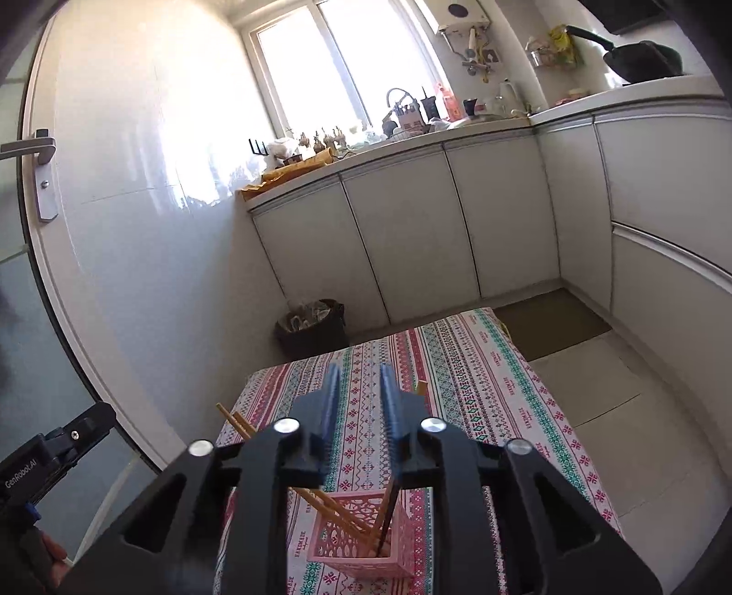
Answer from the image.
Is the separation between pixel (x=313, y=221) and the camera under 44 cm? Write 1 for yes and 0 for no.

0

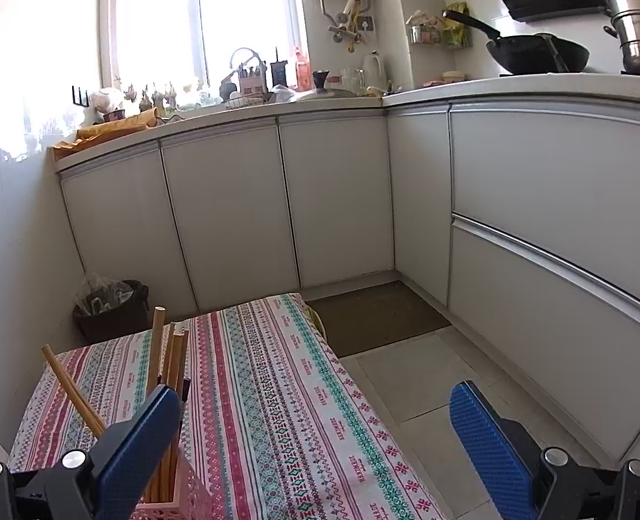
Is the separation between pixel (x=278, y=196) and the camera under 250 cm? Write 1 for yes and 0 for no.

1

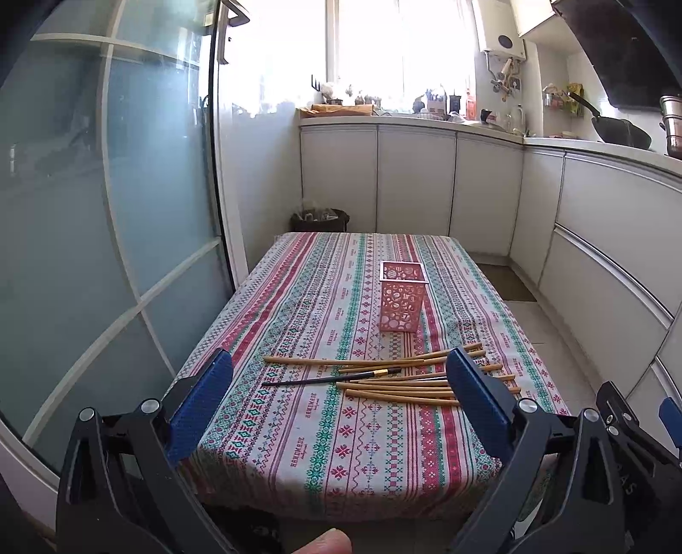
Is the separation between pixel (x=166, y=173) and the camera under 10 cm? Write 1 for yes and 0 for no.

0

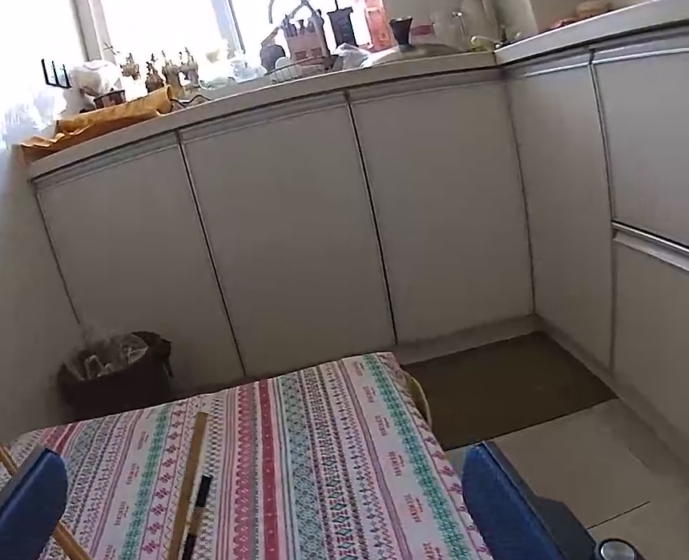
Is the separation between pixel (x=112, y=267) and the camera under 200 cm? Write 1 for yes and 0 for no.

1

